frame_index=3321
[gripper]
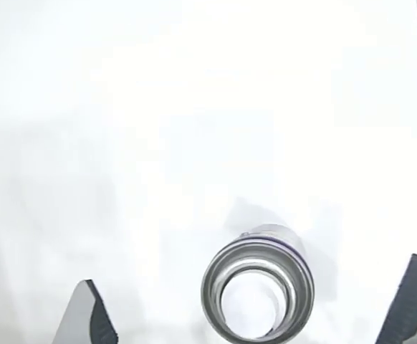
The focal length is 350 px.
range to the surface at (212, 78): 22.6 cm.
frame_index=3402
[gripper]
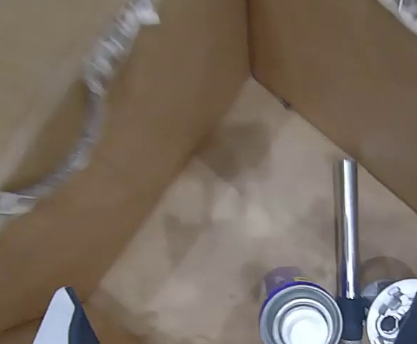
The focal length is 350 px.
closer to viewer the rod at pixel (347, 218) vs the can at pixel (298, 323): The can.
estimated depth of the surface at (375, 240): 25.9 cm.
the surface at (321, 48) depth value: 18.2 cm.
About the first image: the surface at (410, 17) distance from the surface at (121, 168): 19.4 cm.
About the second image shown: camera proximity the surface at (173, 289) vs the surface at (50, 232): The surface at (50, 232).
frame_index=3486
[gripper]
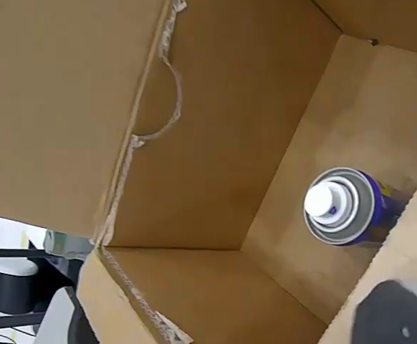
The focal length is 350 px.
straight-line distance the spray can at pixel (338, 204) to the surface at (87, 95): 17.1 cm.
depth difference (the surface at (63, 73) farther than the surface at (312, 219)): 5.4 cm.
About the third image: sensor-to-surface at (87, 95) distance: 24.6 cm.
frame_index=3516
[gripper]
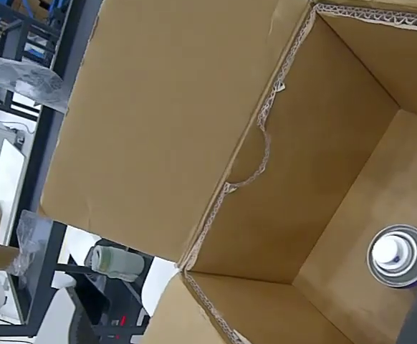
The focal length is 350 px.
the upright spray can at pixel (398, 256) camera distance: 20.0 cm.
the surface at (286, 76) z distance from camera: 28.4 cm.
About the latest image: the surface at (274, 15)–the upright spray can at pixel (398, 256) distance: 19.2 cm.
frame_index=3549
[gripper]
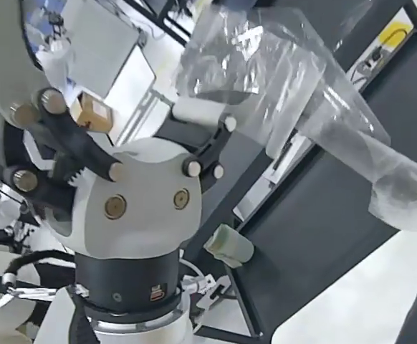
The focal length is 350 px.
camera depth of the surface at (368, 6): 47.8 cm.
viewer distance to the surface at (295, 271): 77.9 cm.
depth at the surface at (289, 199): 91.4 cm.
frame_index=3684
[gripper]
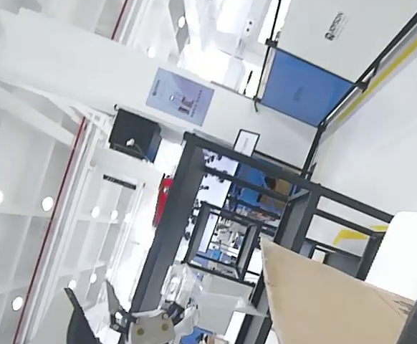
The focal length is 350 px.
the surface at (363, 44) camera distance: 321.9 cm.
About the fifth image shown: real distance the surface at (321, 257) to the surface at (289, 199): 21.2 cm.
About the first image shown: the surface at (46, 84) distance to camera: 25.1 cm.
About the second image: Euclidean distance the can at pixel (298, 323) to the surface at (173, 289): 14.3 cm.
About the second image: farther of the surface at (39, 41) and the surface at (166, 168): The surface at (166, 168).
